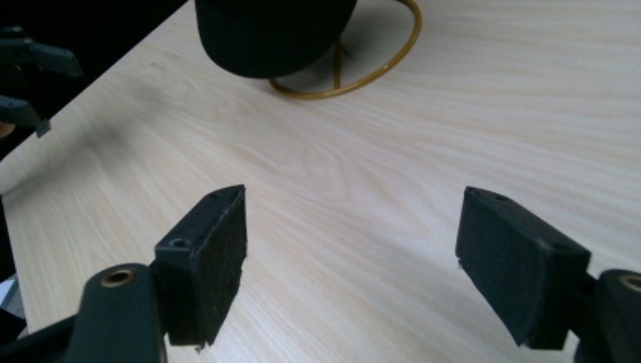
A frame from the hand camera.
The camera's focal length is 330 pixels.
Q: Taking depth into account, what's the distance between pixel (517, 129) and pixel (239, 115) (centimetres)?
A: About 24 cm.
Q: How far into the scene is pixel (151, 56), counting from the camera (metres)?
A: About 0.51 m.
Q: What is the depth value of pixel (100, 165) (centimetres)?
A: About 38 cm.
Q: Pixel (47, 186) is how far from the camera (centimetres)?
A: About 41 cm.
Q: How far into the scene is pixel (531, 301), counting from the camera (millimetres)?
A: About 69 mm.
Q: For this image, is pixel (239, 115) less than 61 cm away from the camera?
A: Yes.
